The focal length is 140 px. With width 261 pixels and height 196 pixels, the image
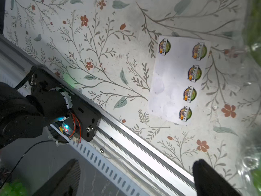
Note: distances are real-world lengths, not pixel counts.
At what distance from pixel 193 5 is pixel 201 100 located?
0.124m

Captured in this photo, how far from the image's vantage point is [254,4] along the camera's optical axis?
0.479 feet

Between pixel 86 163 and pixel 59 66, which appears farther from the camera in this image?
pixel 86 163

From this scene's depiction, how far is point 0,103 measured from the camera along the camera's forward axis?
0.637ft

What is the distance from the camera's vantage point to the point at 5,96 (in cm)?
20.4

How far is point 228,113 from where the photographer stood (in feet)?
0.598

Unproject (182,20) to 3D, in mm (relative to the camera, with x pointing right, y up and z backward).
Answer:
(74, 102, -181)

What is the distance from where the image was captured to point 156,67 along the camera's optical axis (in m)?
0.212

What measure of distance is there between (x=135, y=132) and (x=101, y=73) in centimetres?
12.0

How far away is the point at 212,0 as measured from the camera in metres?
0.162

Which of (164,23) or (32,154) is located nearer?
(164,23)

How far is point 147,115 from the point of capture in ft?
0.779

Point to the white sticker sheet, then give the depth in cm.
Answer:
(179, 80), 20.0 cm

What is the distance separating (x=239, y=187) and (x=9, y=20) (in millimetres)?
569

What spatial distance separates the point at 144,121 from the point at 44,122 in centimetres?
17.8

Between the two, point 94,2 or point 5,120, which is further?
point 94,2

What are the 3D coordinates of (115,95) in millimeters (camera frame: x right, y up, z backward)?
(-27, 6, -257)

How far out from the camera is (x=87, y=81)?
27.8 centimetres
